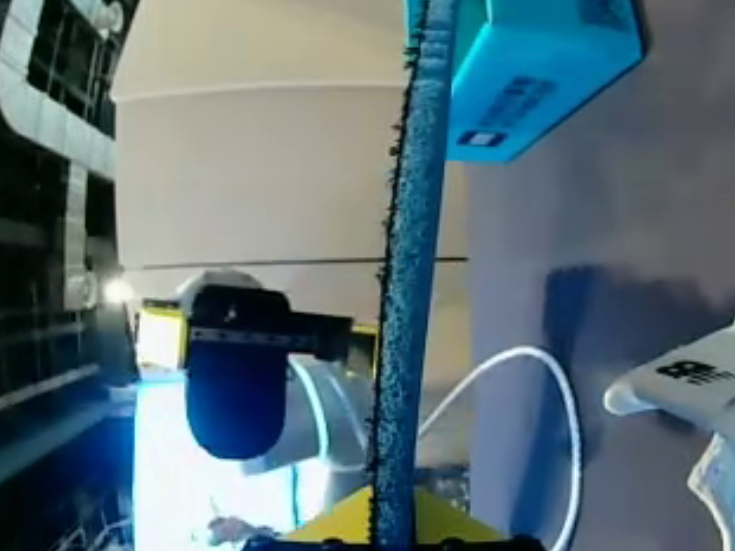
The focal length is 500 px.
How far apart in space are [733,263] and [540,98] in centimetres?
26.7

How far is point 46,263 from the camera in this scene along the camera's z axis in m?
5.303

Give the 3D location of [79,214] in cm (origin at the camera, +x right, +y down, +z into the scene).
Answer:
(-387.2, -87.3, 585.5)

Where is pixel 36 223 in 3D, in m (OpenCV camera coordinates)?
(-4.038, -0.694, 5.084)

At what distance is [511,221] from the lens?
2.255ft

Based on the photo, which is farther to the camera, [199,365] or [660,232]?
[660,232]

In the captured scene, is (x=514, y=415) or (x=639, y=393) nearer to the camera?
(x=639, y=393)

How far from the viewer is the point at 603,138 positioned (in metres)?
0.428

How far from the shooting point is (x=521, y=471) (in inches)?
25.37

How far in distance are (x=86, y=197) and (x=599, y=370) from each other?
7.082 meters

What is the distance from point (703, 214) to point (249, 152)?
1.691m

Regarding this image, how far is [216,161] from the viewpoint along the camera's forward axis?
179.0 centimetres

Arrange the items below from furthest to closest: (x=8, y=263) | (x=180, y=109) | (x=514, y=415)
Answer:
(x=8, y=263) > (x=180, y=109) > (x=514, y=415)

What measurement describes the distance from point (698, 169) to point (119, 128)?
1.961m

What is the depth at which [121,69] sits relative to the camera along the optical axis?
1.709 meters

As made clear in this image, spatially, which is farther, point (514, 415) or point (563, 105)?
point (514, 415)

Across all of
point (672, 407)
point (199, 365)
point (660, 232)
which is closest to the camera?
point (672, 407)

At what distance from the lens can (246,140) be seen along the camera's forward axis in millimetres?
1777

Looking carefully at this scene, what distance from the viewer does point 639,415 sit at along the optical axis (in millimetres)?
374

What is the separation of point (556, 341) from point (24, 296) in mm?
6156

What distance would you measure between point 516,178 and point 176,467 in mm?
1641

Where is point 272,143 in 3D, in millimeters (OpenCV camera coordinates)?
(-353, -493, 1784)

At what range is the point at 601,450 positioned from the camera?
1.422ft
